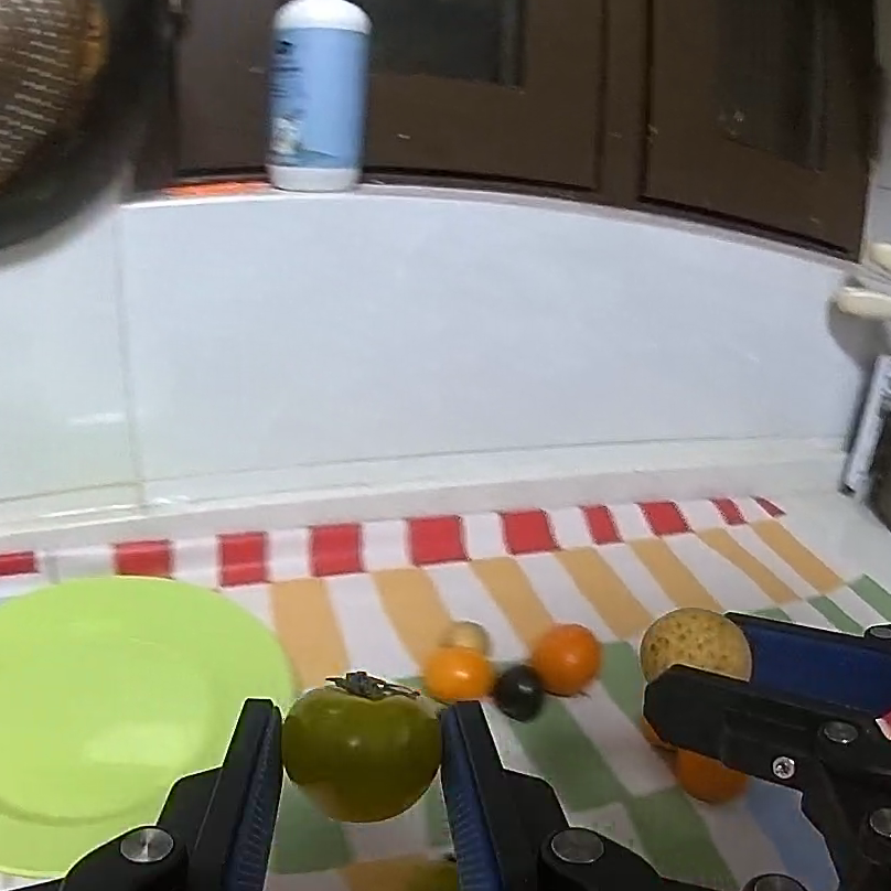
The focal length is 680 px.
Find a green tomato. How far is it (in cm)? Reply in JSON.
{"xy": [358, 741], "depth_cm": 11.5}
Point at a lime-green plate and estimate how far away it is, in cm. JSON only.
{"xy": [46, 731], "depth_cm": 31.6}
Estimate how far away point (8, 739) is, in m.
0.307
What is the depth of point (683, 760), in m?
0.291
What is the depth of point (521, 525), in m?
0.503
